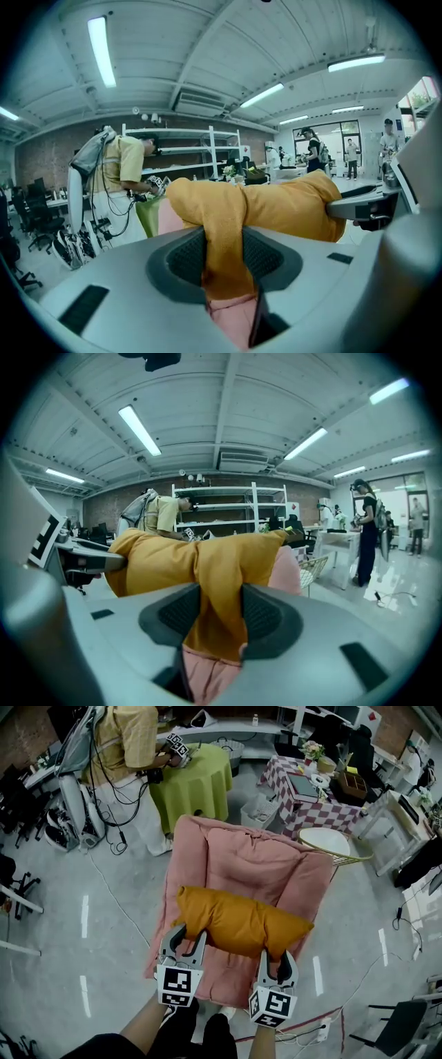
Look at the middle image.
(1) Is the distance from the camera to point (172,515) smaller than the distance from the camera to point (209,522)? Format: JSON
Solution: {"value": true}
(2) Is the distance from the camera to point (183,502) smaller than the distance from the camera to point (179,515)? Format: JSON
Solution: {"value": true}
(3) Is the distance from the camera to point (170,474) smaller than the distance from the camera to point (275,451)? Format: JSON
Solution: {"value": false}
